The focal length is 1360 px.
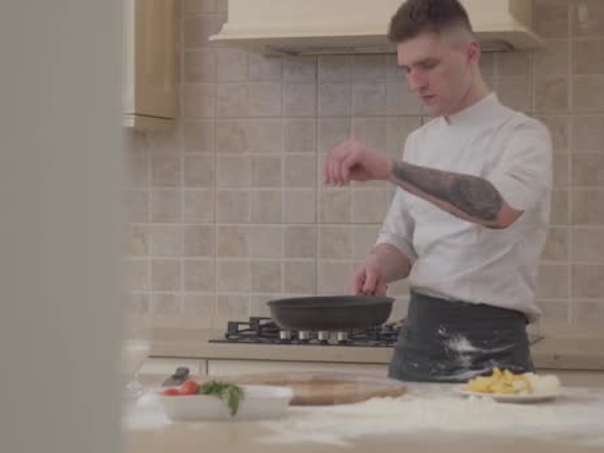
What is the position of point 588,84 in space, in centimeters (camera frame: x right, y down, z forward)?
(89, -44, 425)

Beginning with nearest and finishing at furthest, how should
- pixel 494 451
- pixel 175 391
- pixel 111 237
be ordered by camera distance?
pixel 111 237
pixel 494 451
pixel 175 391

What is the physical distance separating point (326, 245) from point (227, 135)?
50cm

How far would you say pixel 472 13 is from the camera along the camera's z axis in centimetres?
383

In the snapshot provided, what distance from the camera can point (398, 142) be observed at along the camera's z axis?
4.43m

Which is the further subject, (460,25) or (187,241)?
(187,241)

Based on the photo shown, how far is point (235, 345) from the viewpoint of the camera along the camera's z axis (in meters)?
3.98

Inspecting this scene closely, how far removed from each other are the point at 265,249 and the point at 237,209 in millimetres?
165

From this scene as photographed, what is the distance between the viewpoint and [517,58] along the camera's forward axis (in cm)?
430

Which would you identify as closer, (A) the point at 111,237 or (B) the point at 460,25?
(A) the point at 111,237

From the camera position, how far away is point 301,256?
451 cm

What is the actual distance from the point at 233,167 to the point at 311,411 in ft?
6.67

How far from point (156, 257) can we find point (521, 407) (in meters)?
2.20

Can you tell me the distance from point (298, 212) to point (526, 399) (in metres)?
1.95

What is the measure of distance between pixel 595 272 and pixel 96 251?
3.97m

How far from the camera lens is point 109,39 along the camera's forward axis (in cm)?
41

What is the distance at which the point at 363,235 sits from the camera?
4480mm

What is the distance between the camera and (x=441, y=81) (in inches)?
129

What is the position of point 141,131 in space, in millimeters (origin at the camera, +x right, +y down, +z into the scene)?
(-543, -320, 4601)

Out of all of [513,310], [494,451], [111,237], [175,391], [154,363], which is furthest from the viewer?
[154,363]

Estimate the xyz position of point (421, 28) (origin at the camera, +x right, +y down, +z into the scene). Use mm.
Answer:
(285, -470, 3245)

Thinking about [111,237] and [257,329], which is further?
[257,329]

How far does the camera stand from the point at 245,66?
4.54 metres
